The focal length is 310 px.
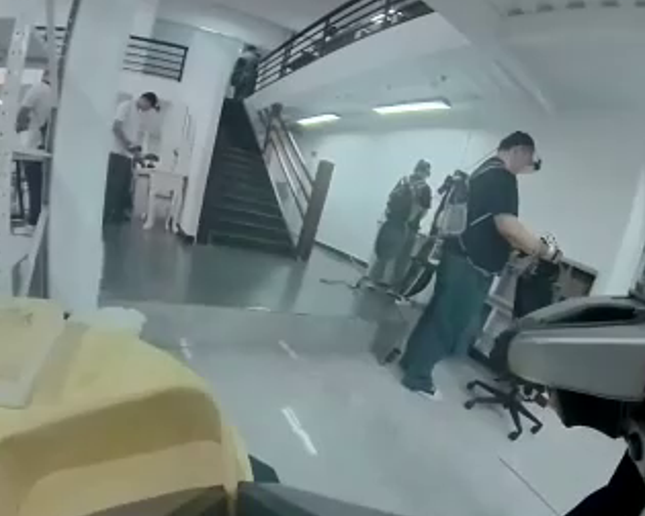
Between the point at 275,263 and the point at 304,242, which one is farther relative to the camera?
the point at 304,242

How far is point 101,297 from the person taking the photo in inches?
53.96

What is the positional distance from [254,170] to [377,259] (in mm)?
2512

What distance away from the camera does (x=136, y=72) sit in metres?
5.39

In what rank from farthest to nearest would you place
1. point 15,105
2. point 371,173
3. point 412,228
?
1. point 371,173
2. point 412,228
3. point 15,105

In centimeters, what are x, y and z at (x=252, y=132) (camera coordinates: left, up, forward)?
(129.4, 257.1, 609.8)

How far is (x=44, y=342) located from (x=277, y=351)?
73.56 inches

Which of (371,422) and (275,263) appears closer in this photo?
(371,422)

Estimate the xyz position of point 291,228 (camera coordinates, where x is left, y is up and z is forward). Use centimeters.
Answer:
(42.8, 43.1, 449.3)

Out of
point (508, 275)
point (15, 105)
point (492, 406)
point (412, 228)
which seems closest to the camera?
point (15, 105)

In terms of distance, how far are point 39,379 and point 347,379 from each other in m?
1.95

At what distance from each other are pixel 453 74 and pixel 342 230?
9.686ft

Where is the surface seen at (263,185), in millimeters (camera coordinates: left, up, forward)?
(905, 1173, 4910)

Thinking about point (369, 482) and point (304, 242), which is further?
point (304, 242)

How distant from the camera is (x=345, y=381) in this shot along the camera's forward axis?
1.98 m

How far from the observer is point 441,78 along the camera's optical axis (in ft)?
12.06

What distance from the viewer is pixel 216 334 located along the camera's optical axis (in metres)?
1.79

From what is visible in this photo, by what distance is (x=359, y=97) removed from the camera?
4874 millimetres

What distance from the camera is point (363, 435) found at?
1.48 meters

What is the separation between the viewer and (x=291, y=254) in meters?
4.14

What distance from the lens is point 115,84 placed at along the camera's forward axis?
113.7 cm

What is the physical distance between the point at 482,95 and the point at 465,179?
2.52 m

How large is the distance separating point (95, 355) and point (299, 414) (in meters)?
1.33
